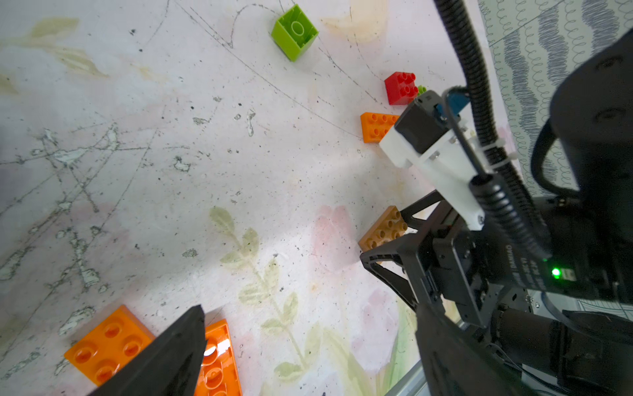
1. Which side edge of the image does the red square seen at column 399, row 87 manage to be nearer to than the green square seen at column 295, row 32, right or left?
Right.
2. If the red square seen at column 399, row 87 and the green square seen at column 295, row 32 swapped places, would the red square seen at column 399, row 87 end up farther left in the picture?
Yes.
